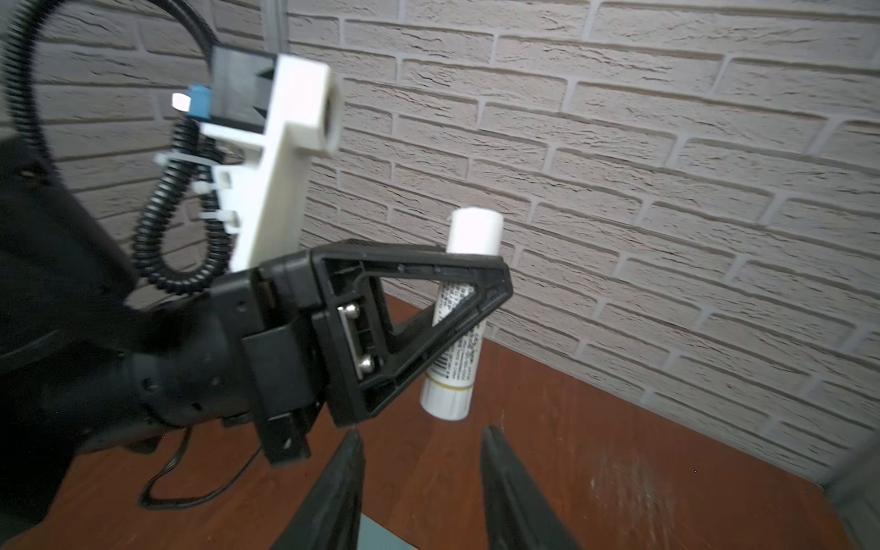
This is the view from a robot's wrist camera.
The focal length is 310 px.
**Question:** Is the white glue stick still farther away than 4.5 centimeters along the line the tool tip is pointing?
**Answer:** Yes

**Question:** In the camera on the hand, the white glue stick is how much up or down from the gripper center line?
**Answer:** 4.3 centimeters up

**Question:** Is the tool tip left of the white glue stick?
**Answer:** Yes

